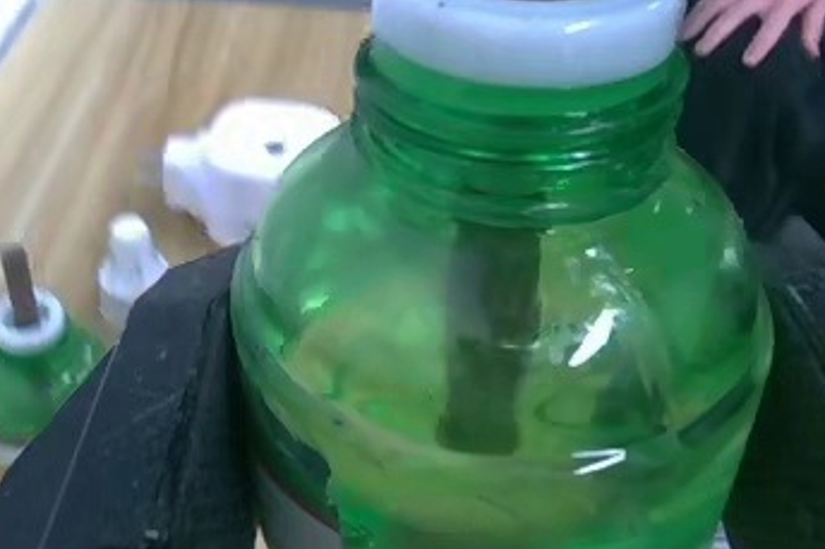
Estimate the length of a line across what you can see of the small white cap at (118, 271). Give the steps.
Physical size ~ 3.1 cm
Edges: (98, 298), (151, 229)
Size in the image = sqrt((151 - 98)**2 + (298 - 229)**2) = 87 px
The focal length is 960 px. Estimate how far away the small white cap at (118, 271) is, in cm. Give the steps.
Depth = focal length * physical size / size in the image = 960 * 3.1 / 87 = 34.2 cm
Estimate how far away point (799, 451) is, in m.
0.070
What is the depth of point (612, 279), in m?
0.067
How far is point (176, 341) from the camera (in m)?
0.073
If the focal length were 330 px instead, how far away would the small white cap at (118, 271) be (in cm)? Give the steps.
Depth = focal length * physical size / size in the image = 330 * 3.1 / 87 = 11.8 cm
